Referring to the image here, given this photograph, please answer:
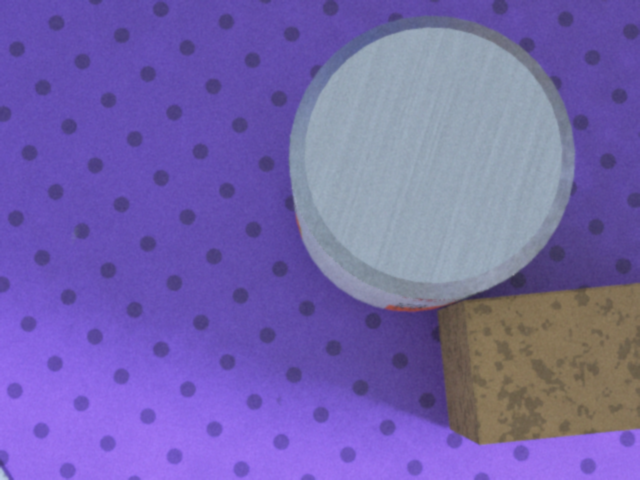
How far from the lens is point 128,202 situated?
50.5 cm

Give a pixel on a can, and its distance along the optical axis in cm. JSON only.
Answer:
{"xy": [429, 162], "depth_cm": 39.6}

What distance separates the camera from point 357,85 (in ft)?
1.30

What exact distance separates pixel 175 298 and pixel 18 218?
0.189 ft

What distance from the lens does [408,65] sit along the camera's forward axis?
398 millimetres

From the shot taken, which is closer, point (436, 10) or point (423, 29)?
point (423, 29)

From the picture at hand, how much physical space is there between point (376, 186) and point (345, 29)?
12.8 centimetres

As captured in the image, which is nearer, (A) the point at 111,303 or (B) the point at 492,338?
(B) the point at 492,338

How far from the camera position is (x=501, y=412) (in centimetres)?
40.9

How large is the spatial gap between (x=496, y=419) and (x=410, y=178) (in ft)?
0.23

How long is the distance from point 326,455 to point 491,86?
0.509 feet

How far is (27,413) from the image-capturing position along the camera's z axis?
50.0cm

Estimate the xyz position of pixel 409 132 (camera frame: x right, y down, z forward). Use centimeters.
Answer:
(2.3, -2.8, 39.6)

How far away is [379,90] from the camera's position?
39.7cm

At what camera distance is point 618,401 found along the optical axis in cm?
40.9

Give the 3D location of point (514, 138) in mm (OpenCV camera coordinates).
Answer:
(50, -26, 396)

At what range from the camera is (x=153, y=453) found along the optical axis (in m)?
0.50

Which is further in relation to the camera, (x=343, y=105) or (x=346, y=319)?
(x=346, y=319)
